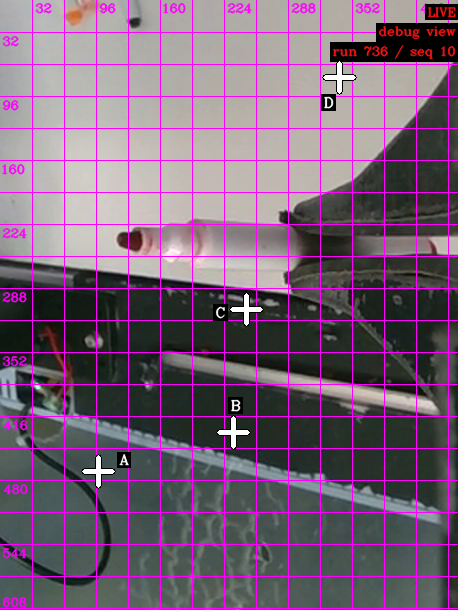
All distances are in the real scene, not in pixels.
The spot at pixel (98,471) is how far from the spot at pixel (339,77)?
37.0 centimeters

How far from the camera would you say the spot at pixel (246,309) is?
48.6 centimeters

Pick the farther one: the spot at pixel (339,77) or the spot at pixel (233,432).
the spot at pixel (233,432)

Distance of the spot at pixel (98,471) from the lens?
59.4 centimeters

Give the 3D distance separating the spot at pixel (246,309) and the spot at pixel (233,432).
9.1 centimeters

